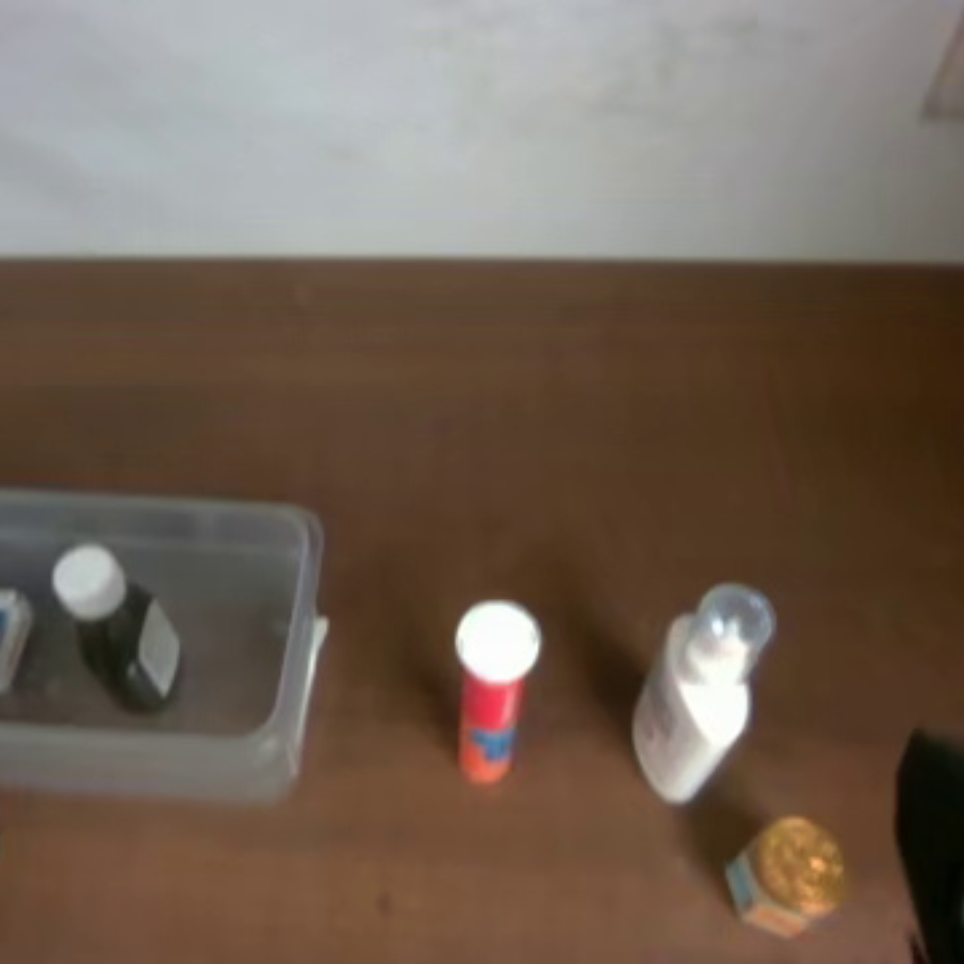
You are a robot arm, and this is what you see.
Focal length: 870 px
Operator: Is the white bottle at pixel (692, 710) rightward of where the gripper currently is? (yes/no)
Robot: Yes
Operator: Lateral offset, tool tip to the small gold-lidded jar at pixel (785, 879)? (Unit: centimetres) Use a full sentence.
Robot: The lateral move that lines the hand up with the small gold-lidded jar at pixel (785, 879) is 16.4 centimetres right.
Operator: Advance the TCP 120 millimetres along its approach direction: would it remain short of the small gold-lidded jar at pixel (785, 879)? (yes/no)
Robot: Yes
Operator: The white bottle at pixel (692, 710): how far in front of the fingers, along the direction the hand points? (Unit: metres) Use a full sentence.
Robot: Along the gripper's pointing direction, the white bottle at pixel (692, 710) lies ahead of the fingertips by 0.234 metres.
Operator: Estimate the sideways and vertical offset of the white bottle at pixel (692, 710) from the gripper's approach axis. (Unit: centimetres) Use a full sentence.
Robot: The sideways and vertical offset from the gripper's axis to the white bottle at pixel (692, 710) is 12.4 centimetres right and 18.0 centimetres down.
